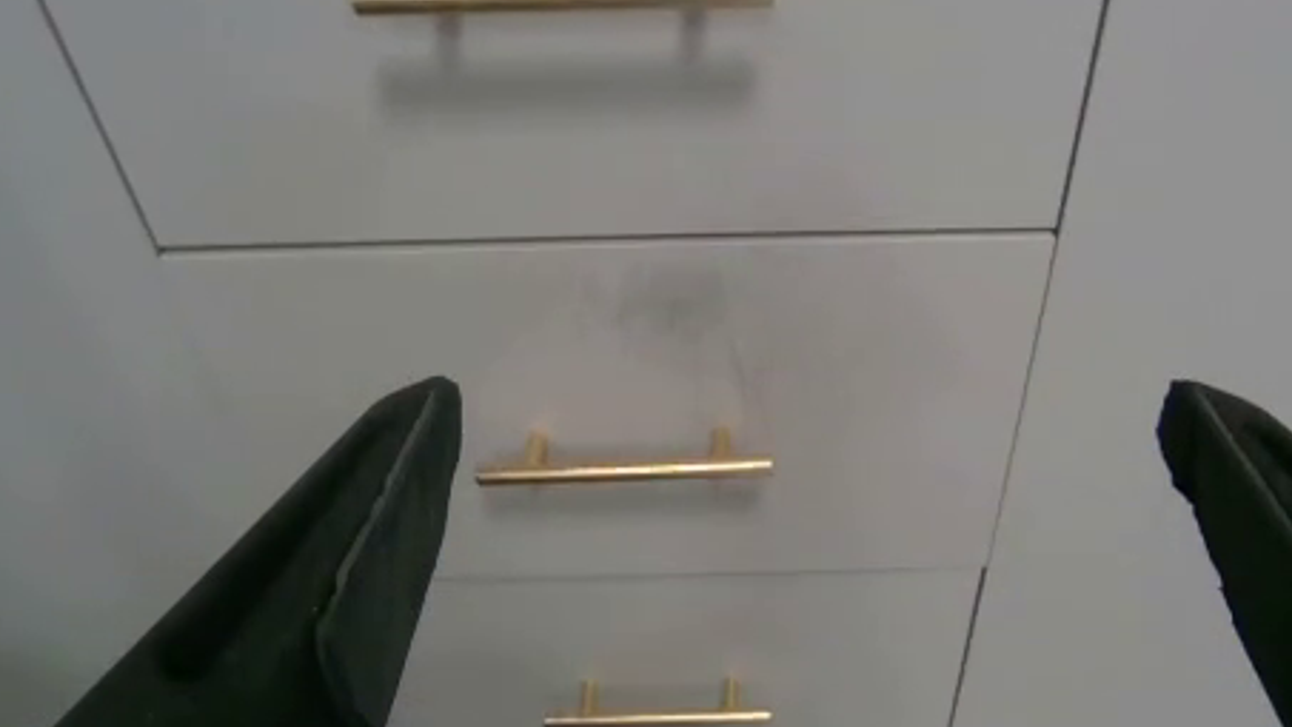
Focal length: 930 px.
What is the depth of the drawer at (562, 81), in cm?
34.9
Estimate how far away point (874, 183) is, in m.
0.38
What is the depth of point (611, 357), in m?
0.44
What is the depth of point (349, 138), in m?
0.36
